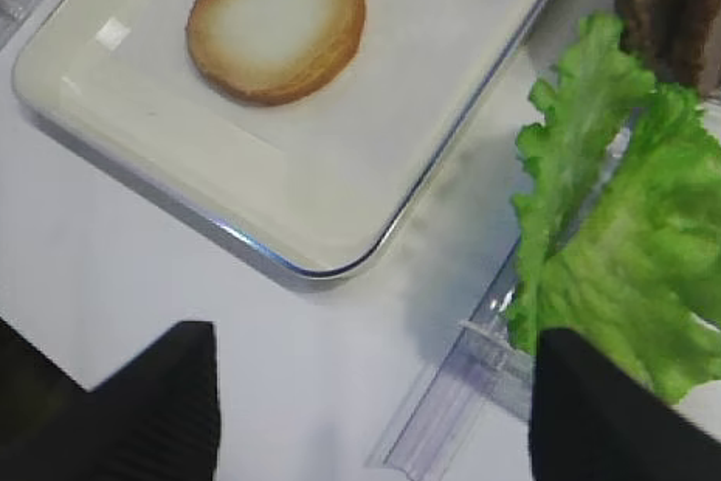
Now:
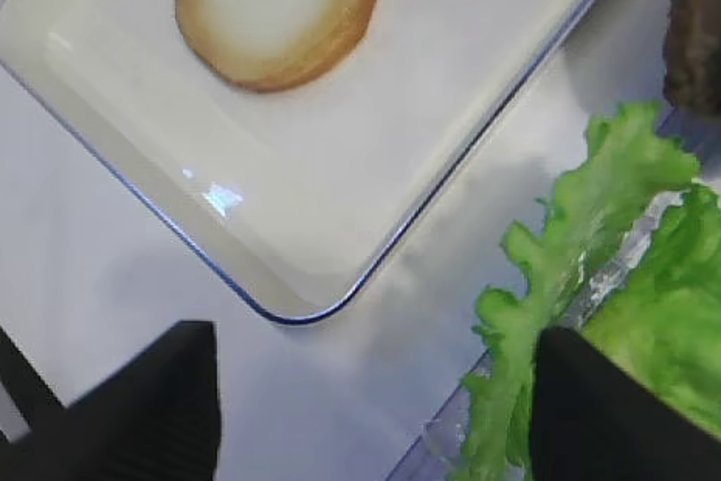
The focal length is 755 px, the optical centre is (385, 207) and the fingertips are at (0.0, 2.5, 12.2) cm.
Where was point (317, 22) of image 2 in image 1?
[317, 38]
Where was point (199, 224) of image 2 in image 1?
[227, 218]
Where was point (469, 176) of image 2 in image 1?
[460, 151]
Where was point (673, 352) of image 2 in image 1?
[662, 191]
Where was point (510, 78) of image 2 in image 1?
[487, 65]
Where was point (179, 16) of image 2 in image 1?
[190, 48]
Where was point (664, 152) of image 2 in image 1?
[629, 65]
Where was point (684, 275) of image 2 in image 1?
[662, 136]
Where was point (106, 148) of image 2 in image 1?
[132, 163]
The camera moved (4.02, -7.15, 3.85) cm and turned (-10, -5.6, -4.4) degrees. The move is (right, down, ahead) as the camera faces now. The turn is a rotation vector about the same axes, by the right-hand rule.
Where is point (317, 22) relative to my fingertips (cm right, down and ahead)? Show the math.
In image 1: (317, 38)
Lens distortion: small
With the camera's turn undone = (317, 38) rotated by (10, 5.6, 4.4) degrees = (408, -109)
Shift in y = -109 - 22 = -131 px
Pixels from centre = -109 - 207 = -316 px
Depth = (focal length * move down - pixels from centre * move ahead) / shift = (755 * (-7.15) - (-316) * 3.85) / (-131) = (-5398.25 - (-1216.6)) / (-131) = -4181.65 / (-131) = 31.9 cm
Right of the camera = (x - centre x) * depth / focal length = (317 - 385) * 31.9 / 755 = -2.9 cm
Down from the camera = (y - centre y) * depth / focal length = (22 - 207) * 31.9 / 755 = -7.8 cm
Offset = (right, down, depth) - fingertips = (-2.9, -7.8, 31.9) - (0.0, 2.5, 12.2) = (-2.9, -10.3, 19.7) cm
Between the fingers? no
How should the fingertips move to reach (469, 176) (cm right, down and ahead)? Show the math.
In image 1: (460, 151)
Lens distortion: small
With the camera's turn undone = (460, 151) rotated by (10, 5.6, 4.4) degrees = (548, 23)
Shift in y = 23 - 176 = -153 px
Pixels from centre = 23 - 207 = -184 px
Depth = (focal length * move down - pixels from centre * move ahead) / shift = (755 * (-7.15) - (-184) * 3.85) / (-153) = (-5398.25 - (-708.4)) / (-153) = -4689.85 / (-153) = 30.7 cm
Right of the camera = (x - centre x) * depth / focal length = (469 - 385) * 30.7 / 755 = 3.4 cm
Down from the camera = (y - centre y) * depth / focal length = (176 - 207) * 30.7 / 755 = -1.3 cm
Offset = (right, down, depth) - fingertips = (3.4, -1.3, 30.7) - (0.0, 2.5, 12.2) = (3.4, -3.8, 18.5) cm
Between the fingers? no
